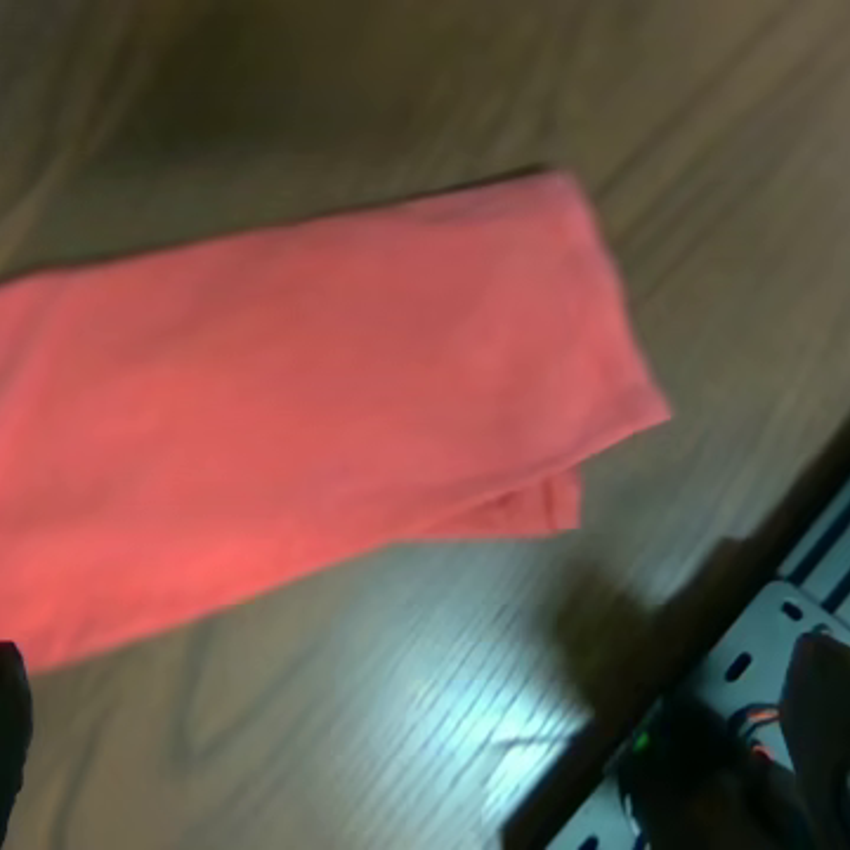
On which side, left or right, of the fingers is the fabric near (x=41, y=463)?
Left.
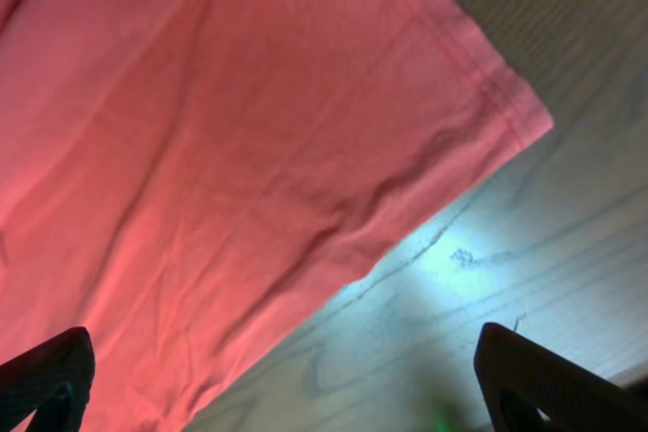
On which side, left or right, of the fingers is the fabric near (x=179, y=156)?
Left.
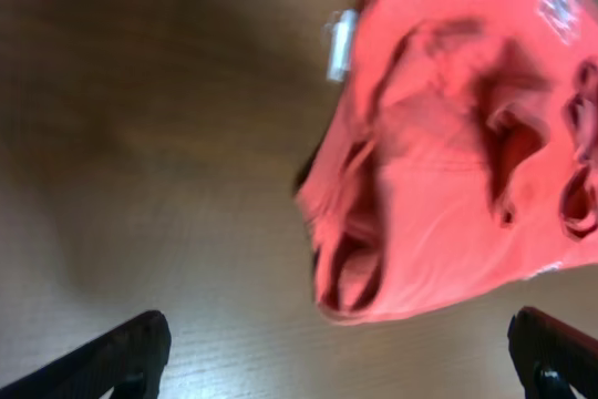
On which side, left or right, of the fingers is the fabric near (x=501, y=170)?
Right.
